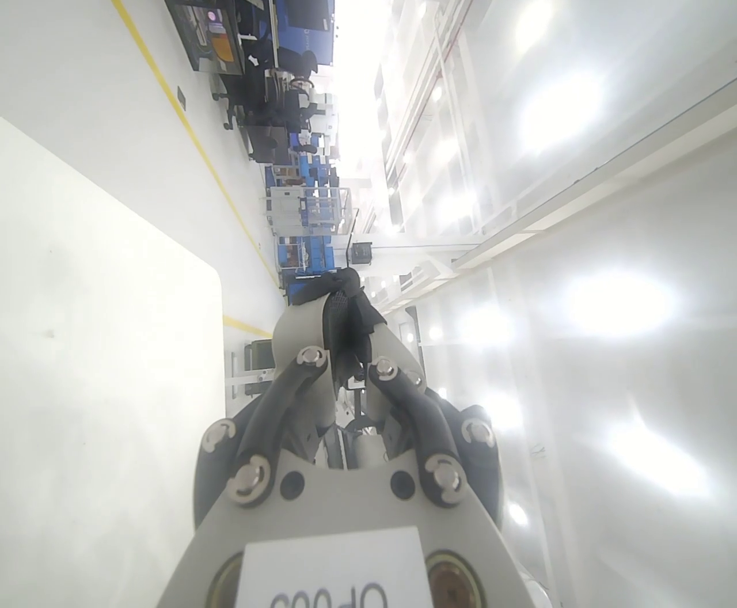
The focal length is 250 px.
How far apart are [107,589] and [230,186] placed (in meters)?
3.487

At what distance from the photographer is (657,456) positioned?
2.895m

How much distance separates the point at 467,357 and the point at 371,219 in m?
4.046

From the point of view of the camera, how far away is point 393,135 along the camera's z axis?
612.9cm

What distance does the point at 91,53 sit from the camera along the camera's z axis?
1.198 m

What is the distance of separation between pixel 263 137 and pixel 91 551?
15.029 ft

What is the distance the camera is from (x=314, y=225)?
556.7cm

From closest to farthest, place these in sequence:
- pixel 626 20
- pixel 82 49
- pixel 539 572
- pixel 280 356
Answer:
1. pixel 280 356
2. pixel 82 49
3. pixel 626 20
4. pixel 539 572

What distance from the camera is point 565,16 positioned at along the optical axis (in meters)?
3.159

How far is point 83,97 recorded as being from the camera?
114.2 centimetres

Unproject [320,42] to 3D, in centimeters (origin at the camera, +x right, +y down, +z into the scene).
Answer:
(-39.4, -303.9, 301.4)

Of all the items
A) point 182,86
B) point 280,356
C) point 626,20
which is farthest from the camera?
point 626,20

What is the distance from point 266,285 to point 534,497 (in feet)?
18.257

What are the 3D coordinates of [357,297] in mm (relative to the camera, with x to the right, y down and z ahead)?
(2, -2, 132)

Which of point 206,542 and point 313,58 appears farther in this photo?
point 313,58

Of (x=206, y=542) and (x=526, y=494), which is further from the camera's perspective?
(x=526, y=494)

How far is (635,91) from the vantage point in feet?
9.006

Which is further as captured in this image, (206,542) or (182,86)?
(182,86)

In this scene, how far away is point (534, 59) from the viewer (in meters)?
3.546

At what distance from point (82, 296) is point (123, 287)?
64 millimetres

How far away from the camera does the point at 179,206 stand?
1.883 metres

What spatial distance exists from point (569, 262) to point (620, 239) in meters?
0.586

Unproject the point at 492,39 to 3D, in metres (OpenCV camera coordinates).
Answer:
(2.174, -4.136, 4.046)
